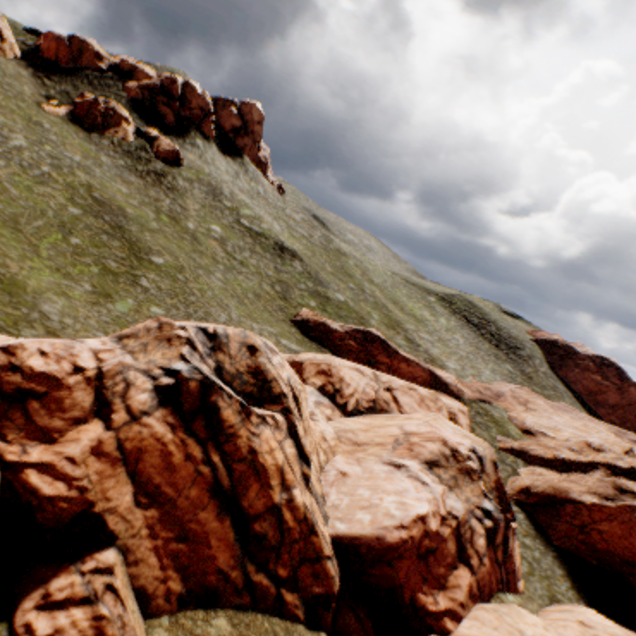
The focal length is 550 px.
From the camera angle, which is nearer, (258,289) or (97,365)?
(97,365)

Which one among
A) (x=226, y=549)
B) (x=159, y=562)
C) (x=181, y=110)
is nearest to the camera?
(x=159, y=562)

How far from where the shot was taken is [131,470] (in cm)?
1783

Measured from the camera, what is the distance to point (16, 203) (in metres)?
35.5

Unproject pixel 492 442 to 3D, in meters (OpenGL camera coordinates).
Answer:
(14.81, -11.03, -49.16)

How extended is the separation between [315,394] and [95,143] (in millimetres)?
36406

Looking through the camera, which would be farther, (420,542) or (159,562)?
(420,542)

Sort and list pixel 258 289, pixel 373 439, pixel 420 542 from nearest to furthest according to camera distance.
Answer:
pixel 420 542
pixel 373 439
pixel 258 289

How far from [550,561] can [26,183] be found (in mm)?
45077

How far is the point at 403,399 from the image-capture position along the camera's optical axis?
41877 millimetres

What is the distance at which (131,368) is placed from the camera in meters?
20.1

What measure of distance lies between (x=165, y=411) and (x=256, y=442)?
4.06 m

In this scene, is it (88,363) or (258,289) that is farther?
(258,289)

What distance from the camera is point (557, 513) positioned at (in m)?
41.0

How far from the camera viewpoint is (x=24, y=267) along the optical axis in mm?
29753

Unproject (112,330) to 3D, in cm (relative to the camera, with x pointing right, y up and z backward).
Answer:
(-1177, -75, -3021)

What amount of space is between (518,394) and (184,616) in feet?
173

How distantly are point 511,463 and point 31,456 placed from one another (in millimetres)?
40881

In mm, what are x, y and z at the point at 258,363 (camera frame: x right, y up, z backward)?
(-2792, -2139, -24887)

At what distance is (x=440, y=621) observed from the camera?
77.2 ft

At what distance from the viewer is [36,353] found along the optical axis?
18447mm

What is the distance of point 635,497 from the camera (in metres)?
41.3

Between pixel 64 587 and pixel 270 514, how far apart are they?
27.2 feet
